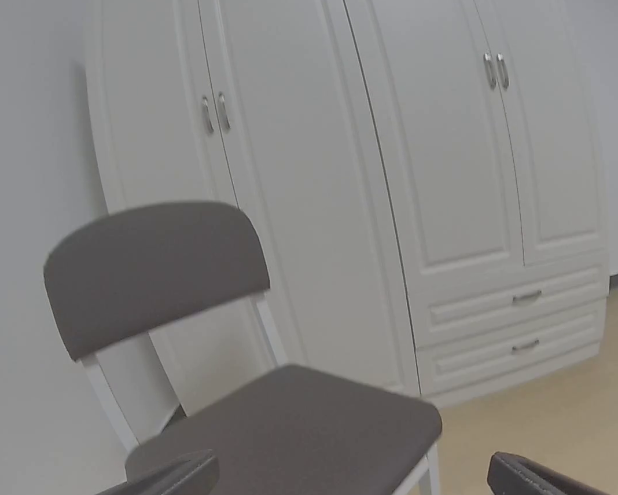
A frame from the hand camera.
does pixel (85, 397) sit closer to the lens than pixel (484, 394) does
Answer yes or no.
yes
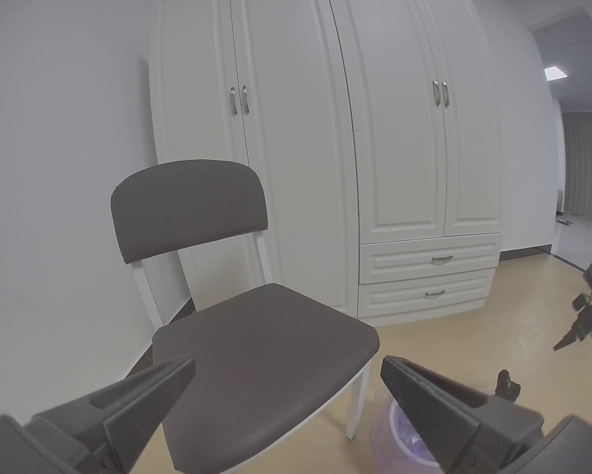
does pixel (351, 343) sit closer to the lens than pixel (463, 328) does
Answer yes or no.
yes
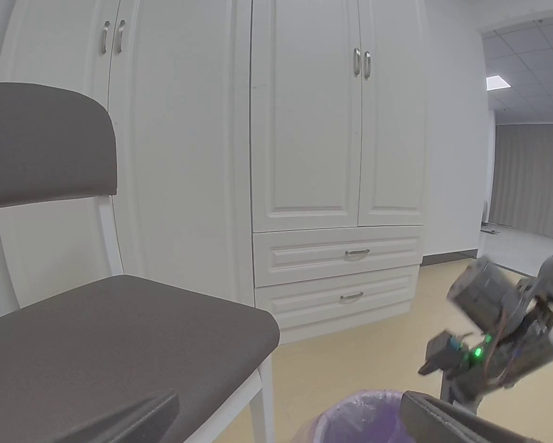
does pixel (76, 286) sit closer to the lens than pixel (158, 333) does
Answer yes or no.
no
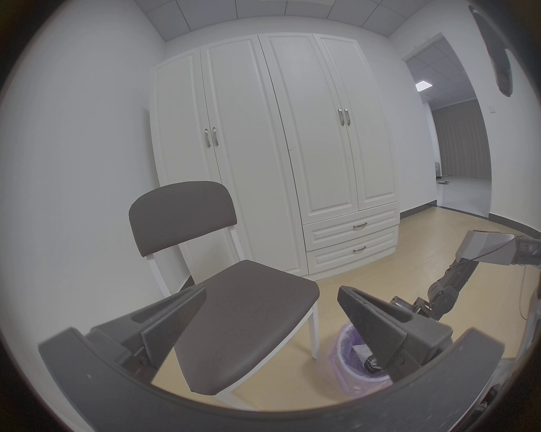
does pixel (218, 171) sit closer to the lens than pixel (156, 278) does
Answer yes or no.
no
